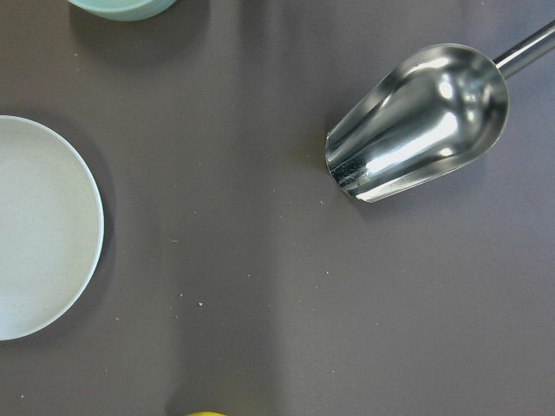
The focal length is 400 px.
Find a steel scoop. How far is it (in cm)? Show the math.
Location: (416, 126)
Endpoints: (414, 55), (480, 154)
Size in pixels = sqrt((480 - 414)**2 + (154 - 55)**2) = 119 px
True size ~ 9.6 cm
Distance = focal length * true size / size in pixels = 400 * 9.6 / 119 = 32.3 cm
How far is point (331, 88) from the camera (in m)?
0.360
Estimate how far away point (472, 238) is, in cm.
34.7
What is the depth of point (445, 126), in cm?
32.6
